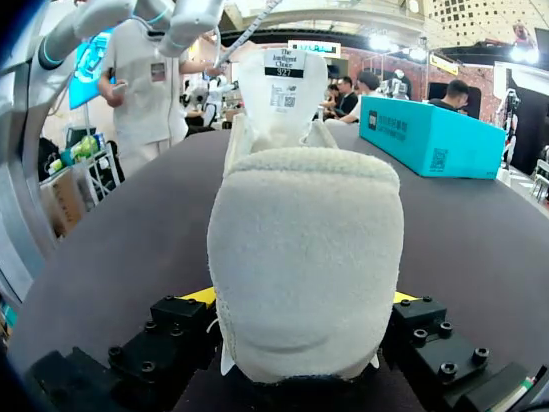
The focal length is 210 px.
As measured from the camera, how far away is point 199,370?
3.77 inches

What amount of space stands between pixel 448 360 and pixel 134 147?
3.317ft

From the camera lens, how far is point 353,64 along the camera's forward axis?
5158 millimetres

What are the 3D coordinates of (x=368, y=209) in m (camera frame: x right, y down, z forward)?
(0.027, 0.001, 0.056)

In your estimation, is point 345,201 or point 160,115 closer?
point 345,201

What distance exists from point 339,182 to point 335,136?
628 mm

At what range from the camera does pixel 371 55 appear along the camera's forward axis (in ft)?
15.723

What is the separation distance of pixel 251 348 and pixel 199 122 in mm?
3185

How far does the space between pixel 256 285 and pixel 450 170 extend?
453mm

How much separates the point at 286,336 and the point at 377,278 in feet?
0.111

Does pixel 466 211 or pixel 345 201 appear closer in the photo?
pixel 345 201

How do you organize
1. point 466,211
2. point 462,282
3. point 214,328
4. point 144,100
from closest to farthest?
point 214,328 → point 462,282 → point 466,211 → point 144,100

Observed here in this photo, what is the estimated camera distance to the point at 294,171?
60 millimetres

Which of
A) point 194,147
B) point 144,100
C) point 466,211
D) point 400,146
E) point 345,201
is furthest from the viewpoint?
point 144,100

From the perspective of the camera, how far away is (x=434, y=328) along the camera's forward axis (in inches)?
2.08

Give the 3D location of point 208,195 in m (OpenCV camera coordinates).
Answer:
(-0.099, -0.016, 0.305)

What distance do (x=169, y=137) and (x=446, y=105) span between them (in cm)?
187.1

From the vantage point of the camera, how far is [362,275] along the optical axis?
0.184 feet

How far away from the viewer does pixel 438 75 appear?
3660 millimetres

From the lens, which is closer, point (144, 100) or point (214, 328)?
point (214, 328)

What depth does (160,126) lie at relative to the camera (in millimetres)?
807

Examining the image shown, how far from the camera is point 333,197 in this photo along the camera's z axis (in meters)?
0.057

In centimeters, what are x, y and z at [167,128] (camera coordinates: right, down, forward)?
(-50.5, -35.6, 84.2)
